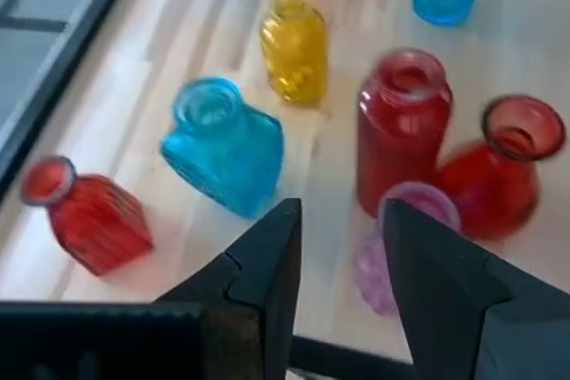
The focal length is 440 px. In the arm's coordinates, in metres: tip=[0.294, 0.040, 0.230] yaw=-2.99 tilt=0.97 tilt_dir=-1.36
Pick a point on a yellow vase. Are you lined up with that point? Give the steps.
Yellow vase: pixel (293, 32)
Going straight down, the gripper lands at: (360, 367)
Error right in the image ≈ -0.037 m
Error up in the image ≈ 0.241 m
Image right, in the arm's axes = (cos(yaw), sin(yaw)) = (cos(-2.99), sin(-2.99)) = (-0.989, -0.151)
Image up, in the arm's axes = (-sin(yaw), cos(yaw)) = (0.151, -0.989)
Move = error right × image right + error up × image up = -0.037 × (-0.989, -0.151) + 0.241 × (0.151, -0.989) = (0.073, -0.233) m
Goal = tip + move = (0.294, 0.040) + (0.073, -0.233) = (0.367, -0.193) m
Distance to move = √(0.073² + (-0.233)²) = 0.244 m
Lined up (within 0.02 m)? 0.244 ≥ 0.02, so no
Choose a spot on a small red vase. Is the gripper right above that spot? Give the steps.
Small red vase: pixel (99, 226)
Going straight down, the gripper lands at: (360, 367)
Error right in the image ≈ -0.179 m
Error up in the image ≈ 0.084 m
Image right, in the arm's axes = (cos(yaw), sin(yaw)) = (cos(-2.99), sin(-2.99)) = (-0.989, -0.151)
Image up, in the arm's axes = (-sin(yaw), cos(yaw)) = (0.151, -0.989)
Move = error right × image right + error up × image up = -0.179 × (-0.989, -0.151) + 0.084 × (0.151, -0.989) = (0.190, -0.056) m
Goal = tip + move = (0.294, 0.040) + (0.190, -0.056) = (0.484, -0.016) m
Distance to move = √(0.190² + (-0.056)²) = 0.198 m
Lined up (within 0.02 m)? 0.198 ≥ 0.02, so no
